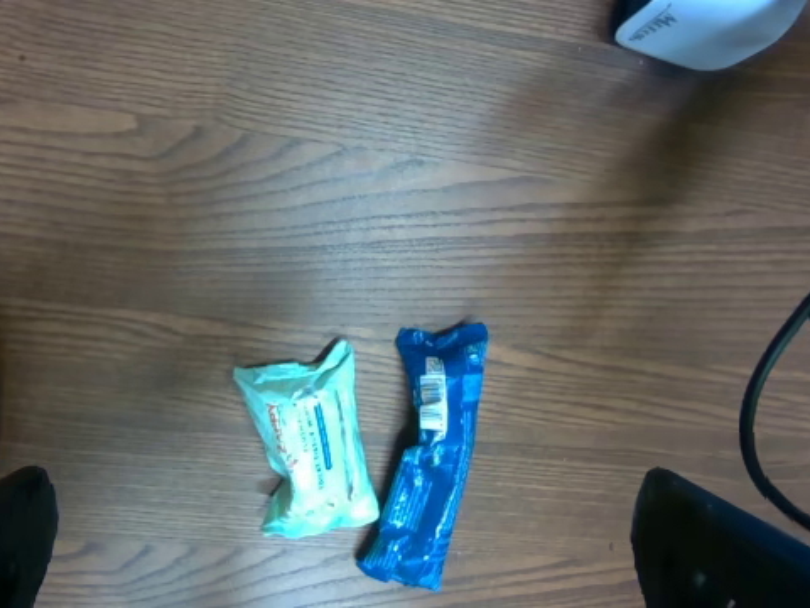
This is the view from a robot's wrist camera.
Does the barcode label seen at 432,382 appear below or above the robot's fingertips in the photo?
above

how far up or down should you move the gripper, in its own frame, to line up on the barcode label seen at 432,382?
down: 13.2 centimeters

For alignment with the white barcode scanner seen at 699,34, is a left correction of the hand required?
no

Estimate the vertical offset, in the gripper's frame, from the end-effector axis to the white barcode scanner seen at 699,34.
up: 7.5 centimeters

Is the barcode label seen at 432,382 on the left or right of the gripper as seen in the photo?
right

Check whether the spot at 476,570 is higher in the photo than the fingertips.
no

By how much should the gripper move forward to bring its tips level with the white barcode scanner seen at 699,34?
31.2 centimeters

